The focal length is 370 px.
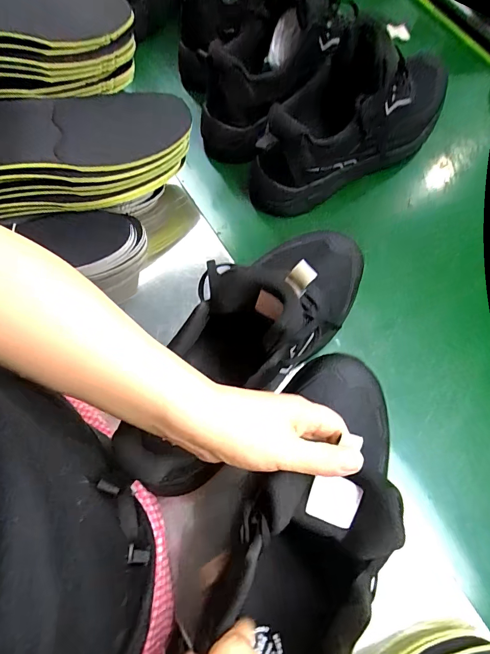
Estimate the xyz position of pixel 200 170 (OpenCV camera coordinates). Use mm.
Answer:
(-61, -216, 512)

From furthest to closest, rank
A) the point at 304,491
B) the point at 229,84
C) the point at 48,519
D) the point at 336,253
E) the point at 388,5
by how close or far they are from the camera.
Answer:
the point at 388,5 → the point at 229,84 → the point at 336,253 → the point at 304,491 → the point at 48,519

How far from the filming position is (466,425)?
0.423 meters

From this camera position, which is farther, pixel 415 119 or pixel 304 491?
pixel 415 119

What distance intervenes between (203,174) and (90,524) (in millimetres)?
441

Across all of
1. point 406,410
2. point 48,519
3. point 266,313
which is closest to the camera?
point 48,519

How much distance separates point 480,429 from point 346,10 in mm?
519

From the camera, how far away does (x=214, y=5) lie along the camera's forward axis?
524 mm

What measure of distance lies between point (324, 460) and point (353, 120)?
1.230 ft

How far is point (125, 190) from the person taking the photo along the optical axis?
0.404 meters

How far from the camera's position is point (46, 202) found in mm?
393

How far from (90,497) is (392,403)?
0.336 metres

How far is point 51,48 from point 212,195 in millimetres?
235

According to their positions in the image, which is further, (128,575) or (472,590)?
(472,590)

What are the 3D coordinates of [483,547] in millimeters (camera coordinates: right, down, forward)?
(256, 237, 399)

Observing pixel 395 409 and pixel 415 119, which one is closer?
pixel 395 409

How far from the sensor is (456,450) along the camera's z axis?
421mm

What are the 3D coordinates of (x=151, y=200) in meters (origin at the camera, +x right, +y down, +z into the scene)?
(-0.116, -0.158, 0.461)

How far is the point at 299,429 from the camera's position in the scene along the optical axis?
0.244 metres

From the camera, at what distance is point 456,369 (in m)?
0.451

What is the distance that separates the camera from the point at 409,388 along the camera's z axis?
0.435m

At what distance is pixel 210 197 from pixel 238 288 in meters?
0.303

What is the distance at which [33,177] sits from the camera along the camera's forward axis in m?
0.362
